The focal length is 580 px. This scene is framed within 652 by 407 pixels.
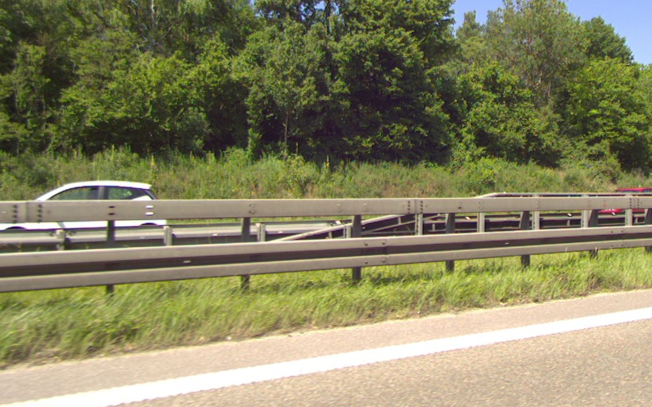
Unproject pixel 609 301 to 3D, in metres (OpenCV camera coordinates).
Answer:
(3.26, 1.07, 6.60)

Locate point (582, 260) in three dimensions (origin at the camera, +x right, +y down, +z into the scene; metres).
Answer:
(3.38, 0.72, 7.55)

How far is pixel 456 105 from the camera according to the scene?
40.8 meters

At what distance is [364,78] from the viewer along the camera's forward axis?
124 feet

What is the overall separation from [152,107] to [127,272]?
26988 mm

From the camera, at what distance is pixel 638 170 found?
155ft

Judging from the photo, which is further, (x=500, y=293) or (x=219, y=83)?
(x=219, y=83)

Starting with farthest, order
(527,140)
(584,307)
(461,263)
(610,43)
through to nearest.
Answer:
(610,43) > (527,140) > (461,263) > (584,307)

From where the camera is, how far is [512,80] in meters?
42.6

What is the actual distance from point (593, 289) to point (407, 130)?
100 ft

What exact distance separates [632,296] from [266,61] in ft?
92.2

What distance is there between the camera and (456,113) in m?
41.0

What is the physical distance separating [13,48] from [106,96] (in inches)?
248

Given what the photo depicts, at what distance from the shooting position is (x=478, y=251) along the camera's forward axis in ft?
23.3

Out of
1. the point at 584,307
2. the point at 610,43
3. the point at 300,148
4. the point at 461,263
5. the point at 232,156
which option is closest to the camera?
the point at 584,307

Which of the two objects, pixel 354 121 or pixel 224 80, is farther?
pixel 354 121

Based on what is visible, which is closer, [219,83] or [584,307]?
[584,307]

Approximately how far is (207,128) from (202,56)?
4.18m

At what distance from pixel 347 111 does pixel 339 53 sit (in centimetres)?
460

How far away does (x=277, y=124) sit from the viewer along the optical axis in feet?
128

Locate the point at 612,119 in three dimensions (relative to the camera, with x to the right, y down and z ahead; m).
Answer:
(23.03, -6.45, 45.42)

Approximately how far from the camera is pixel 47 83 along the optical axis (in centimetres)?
3235

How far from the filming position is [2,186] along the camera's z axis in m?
25.1
